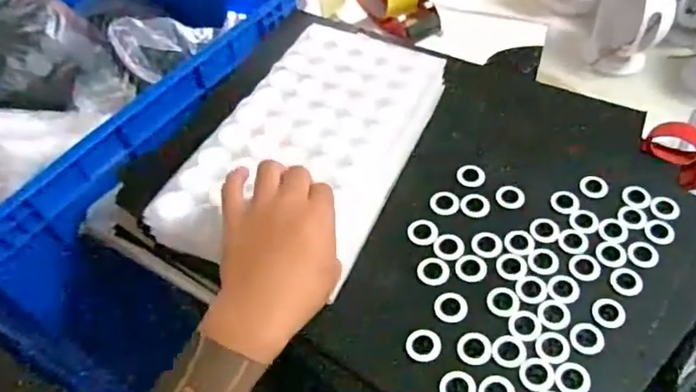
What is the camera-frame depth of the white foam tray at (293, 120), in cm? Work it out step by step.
Edges: (339, 29), (216, 263)
Real span across the line of sight ≈ 26.5 cm
Span in the image = √((339 − 216)² + (263 − 29)²) = 264 px
Focal length ≈ 550 px
Depth = focal length × real span ÷ span in the image = 550 × 26.5 ÷ 264 = 55.2 cm
